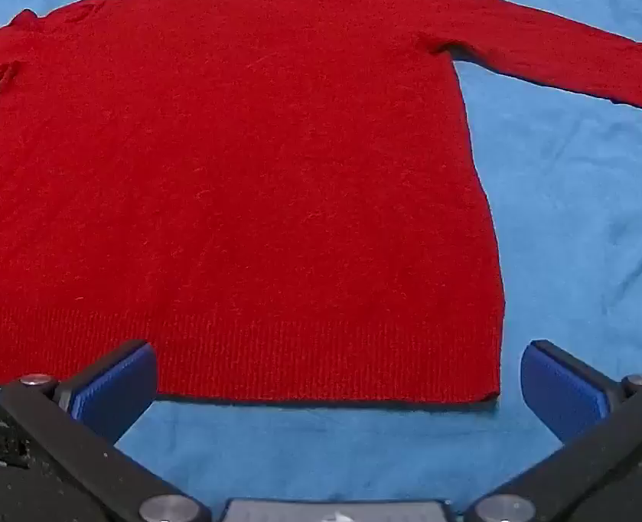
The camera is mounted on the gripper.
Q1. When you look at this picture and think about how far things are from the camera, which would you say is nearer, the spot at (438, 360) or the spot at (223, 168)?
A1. the spot at (438, 360)

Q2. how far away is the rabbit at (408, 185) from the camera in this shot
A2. I'd need a view that shows the rabbit, and this one doesn't.

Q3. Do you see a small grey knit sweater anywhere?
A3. nope

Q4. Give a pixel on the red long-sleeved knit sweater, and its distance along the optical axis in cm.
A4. (221, 168), 41.1 cm

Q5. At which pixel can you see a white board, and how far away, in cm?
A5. No white board in view, so I can't say.

